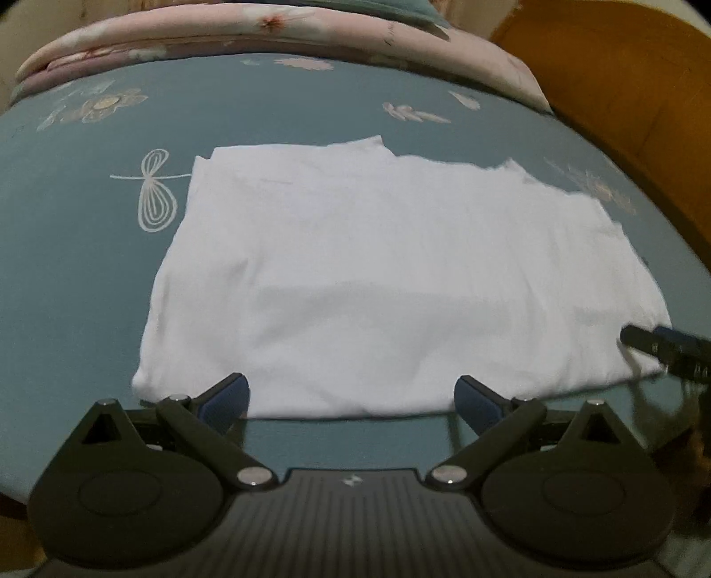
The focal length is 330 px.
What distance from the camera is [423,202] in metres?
0.267

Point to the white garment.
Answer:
(391, 276)

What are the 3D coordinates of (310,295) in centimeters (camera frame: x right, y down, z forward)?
(-2.2, -0.3, 18.2)

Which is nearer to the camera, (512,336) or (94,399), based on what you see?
(94,399)

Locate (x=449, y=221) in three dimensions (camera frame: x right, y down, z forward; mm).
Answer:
(80, -63, 254)

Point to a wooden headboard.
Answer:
(622, 89)

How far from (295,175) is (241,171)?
4.7cm

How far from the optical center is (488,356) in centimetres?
17.8

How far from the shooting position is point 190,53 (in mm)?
681

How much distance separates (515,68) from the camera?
0.801 metres

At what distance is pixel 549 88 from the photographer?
3.015 ft

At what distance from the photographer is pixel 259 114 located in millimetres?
373

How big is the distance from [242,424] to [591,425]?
138 millimetres

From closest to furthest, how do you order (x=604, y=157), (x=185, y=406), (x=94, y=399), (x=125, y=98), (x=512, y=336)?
1. (x=185, y=406)
2. (x=94, y=399)
3. (x=512, y=336)
4. (x=125, y=98)
5. (x=604, y=157)

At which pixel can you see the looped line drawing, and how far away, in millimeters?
(155, 195), 230 millimeters

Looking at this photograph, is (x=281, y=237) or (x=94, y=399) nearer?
(x=94, y=399)

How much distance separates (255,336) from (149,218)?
141 mm

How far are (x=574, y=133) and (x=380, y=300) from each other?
3.576 feet

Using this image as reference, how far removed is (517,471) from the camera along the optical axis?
5.8 centimetres

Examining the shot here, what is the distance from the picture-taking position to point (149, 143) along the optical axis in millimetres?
291

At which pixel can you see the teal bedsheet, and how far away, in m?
(80, 276), 0.168 m
